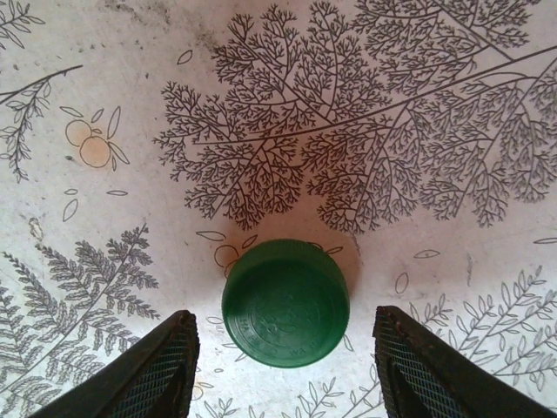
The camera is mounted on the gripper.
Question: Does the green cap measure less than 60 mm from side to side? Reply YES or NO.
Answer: YES

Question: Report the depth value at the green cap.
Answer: approx. 100 mm

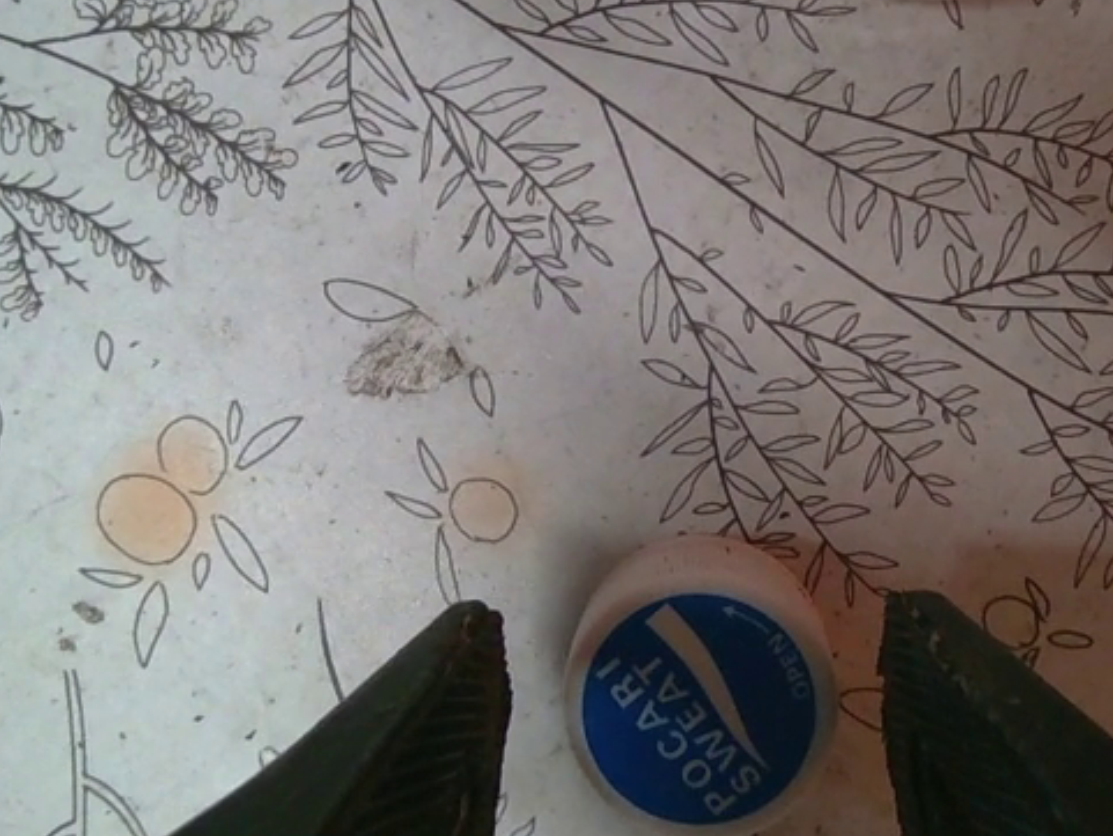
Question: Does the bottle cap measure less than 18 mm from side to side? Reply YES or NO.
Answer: NO

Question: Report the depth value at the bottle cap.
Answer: approx. 94 mm

